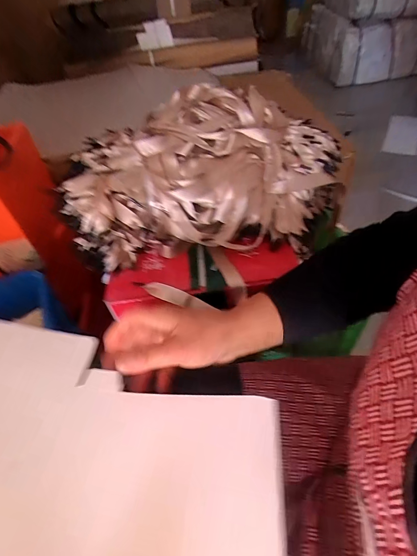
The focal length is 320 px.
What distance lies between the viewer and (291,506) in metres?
0.30

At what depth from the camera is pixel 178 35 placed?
1.05m

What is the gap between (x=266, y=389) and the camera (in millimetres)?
355

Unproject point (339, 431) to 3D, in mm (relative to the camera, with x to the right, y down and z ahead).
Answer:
(140, 164, 338)

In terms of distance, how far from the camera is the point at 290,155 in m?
0.47

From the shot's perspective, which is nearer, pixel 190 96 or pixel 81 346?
pixel 81 346

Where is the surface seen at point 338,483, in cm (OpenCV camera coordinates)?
(11.9, 18.8, 29.0)

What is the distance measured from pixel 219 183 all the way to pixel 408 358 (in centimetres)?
34.1

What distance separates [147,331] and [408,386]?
0.23 metres

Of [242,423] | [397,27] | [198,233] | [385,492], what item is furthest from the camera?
[397,27]

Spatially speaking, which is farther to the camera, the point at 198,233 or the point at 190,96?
the point at 190,96

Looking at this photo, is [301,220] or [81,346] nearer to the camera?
[81,346]

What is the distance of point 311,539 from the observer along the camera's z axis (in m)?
0.28

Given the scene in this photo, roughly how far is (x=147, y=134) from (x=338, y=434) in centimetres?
46.4

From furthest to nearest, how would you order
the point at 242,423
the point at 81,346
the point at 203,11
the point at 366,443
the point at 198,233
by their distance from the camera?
the point at 203,11
the point at 198,233
the point at 81,346
the point at 242,423
the point at 366,443

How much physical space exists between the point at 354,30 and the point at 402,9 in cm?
52.3

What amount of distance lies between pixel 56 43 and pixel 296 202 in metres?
1.28

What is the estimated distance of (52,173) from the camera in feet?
2.34

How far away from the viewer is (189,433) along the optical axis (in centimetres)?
28.2

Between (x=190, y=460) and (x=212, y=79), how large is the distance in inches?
46.66

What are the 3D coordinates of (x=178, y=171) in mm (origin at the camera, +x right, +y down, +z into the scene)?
(-42, -151, 450)

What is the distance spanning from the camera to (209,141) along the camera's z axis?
474mm

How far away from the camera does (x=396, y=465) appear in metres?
0.15
